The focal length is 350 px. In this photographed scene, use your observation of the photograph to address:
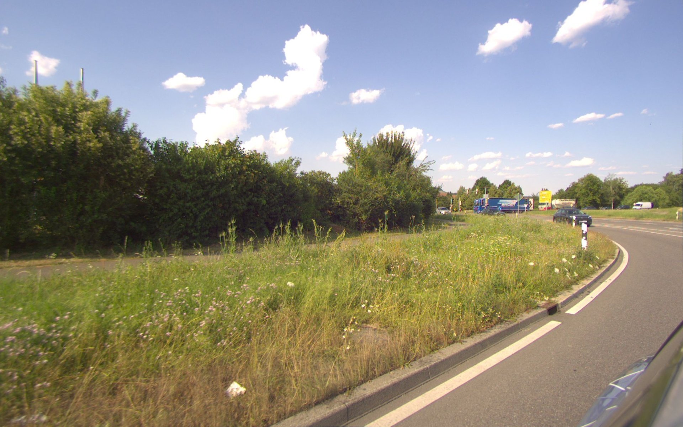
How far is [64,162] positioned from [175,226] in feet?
10.2

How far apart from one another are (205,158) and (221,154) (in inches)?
25.5

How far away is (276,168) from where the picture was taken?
13.7 meters

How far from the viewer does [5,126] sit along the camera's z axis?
735 centimetres

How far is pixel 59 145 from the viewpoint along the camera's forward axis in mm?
7539

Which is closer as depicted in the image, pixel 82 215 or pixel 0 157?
pixel 0 157

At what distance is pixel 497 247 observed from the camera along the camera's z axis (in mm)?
8596

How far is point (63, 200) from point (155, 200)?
6.61ft

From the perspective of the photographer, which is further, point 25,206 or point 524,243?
point 524,243

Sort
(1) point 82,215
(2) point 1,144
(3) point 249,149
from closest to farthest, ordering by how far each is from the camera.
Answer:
(2) point 1,144, (1) point 82,215, (3) point 249,149

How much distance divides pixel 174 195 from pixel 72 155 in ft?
8.07

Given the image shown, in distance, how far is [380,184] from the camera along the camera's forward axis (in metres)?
17.6

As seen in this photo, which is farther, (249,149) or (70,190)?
(249,149)

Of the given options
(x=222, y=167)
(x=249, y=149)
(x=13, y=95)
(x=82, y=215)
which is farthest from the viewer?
(x=249, y=149)

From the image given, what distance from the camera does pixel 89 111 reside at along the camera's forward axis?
26.2 feet

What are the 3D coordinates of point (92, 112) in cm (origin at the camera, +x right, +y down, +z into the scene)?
(-585, -222, 845)

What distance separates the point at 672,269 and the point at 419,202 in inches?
557

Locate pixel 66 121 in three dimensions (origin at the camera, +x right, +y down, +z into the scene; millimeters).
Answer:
(-6147, -1921, 8019)

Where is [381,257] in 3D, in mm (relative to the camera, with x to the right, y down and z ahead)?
(748, 770, 5877)

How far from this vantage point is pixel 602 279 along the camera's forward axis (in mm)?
7711

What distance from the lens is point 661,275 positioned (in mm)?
8208

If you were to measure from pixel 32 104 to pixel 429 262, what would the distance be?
9056 millimetres

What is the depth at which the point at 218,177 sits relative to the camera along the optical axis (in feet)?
35.2
